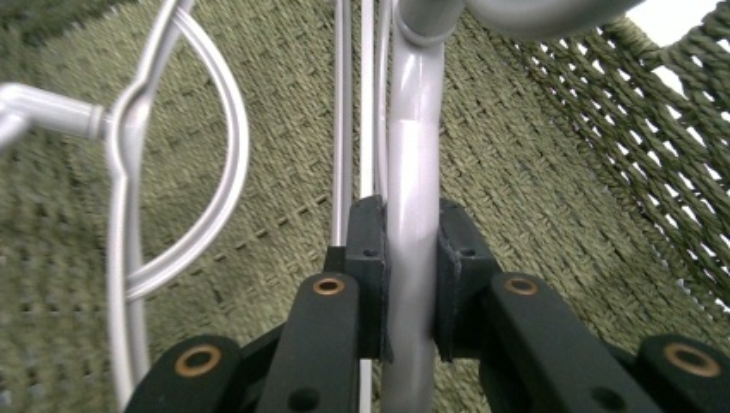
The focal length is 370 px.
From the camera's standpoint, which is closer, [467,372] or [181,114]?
[467,372]

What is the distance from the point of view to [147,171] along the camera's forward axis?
0.20 m

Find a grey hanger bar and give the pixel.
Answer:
[412,258]

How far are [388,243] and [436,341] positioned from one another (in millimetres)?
25

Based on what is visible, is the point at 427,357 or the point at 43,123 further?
the point at 43,123

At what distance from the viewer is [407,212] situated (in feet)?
0.28

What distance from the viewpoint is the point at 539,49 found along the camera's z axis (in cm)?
19.5

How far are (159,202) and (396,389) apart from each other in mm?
169

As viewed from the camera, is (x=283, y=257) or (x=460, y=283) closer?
(x=460, y=283)

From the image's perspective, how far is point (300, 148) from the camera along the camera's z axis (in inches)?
8.12

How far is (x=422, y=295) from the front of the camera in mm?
86

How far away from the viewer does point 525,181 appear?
0.20 meters

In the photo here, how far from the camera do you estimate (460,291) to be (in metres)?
0.08

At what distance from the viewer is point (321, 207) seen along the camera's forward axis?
0.647ft

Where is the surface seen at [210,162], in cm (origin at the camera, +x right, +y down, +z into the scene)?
(-8.4, -2.4, 20.5)

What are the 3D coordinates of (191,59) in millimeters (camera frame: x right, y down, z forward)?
(-103, -88, 222)

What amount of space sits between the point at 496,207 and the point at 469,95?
6.7cm

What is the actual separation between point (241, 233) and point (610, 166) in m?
0.19
